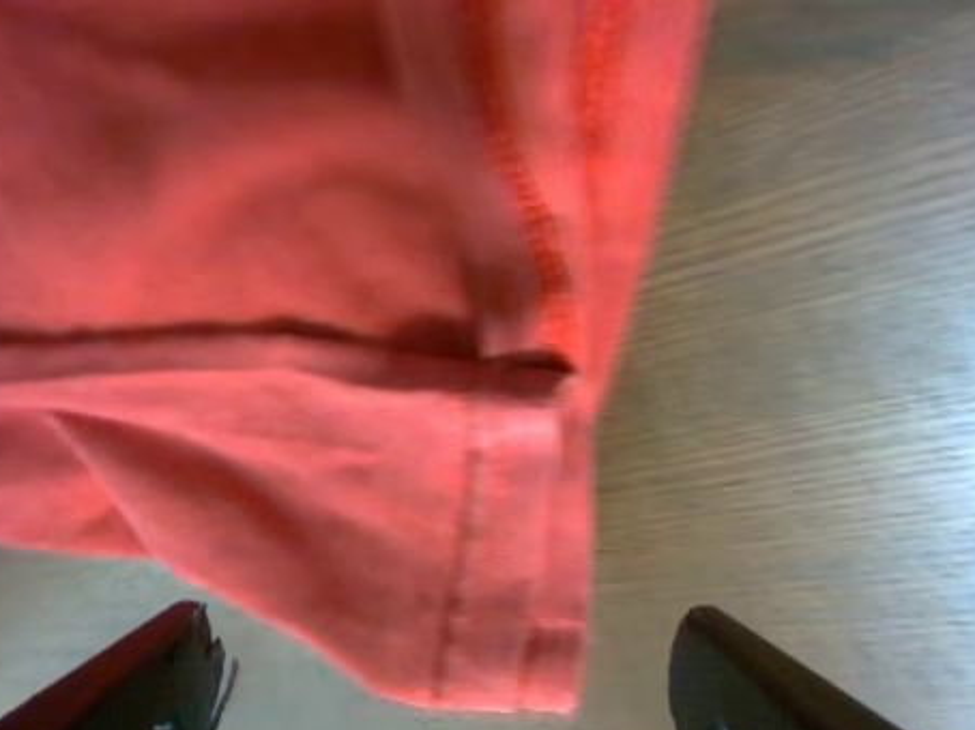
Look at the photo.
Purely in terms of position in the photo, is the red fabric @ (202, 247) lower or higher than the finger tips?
Higher.
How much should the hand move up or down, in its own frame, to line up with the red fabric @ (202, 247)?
Up by 3.2 centimetres.
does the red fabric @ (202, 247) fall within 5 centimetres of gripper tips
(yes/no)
No.
